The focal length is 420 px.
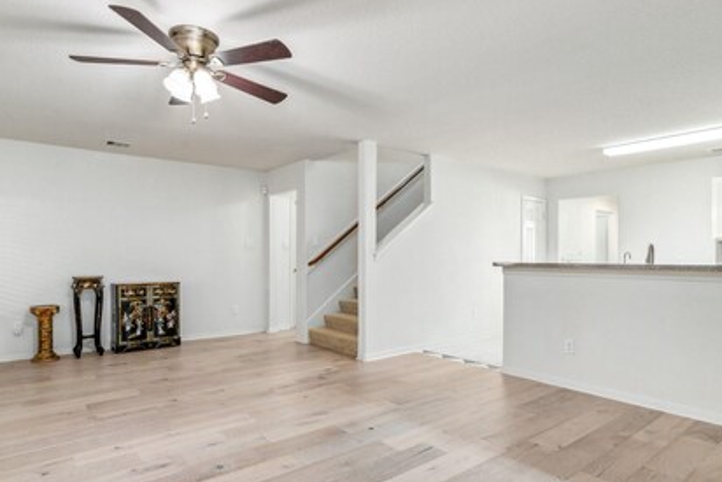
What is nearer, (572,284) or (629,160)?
(572,284)

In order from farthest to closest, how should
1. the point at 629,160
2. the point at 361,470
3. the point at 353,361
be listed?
the point at 629,160
the point at 353,361
the point at 361,470

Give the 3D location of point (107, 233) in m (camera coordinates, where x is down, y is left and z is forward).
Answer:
(-0.07, 3.11, 5.00)

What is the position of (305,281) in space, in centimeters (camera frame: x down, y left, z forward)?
(55, 76, 559)

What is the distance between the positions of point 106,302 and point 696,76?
6.01 metres

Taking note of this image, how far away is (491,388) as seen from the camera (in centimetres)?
373

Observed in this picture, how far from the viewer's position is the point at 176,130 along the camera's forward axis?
13.5ft

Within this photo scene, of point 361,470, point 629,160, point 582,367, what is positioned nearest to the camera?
point 361,470

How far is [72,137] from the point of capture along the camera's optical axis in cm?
435

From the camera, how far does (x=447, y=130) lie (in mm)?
4311

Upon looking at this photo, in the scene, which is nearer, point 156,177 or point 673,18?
point 673,18

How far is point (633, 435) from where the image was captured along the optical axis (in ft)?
9.23

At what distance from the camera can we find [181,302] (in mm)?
5493

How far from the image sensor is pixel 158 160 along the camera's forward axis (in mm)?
5373

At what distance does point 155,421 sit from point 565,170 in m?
6.21

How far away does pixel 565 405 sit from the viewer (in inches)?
132

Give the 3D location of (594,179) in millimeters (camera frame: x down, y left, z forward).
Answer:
(-903, -3491, 6686)

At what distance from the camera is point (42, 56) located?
2543 millimetres

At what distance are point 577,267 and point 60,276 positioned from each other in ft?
17.8

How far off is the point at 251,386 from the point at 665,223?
5685 millimetres

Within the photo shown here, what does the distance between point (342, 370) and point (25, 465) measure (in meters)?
2.61

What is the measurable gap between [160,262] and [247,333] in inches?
63.0

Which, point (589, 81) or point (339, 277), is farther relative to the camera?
point (339, 277)
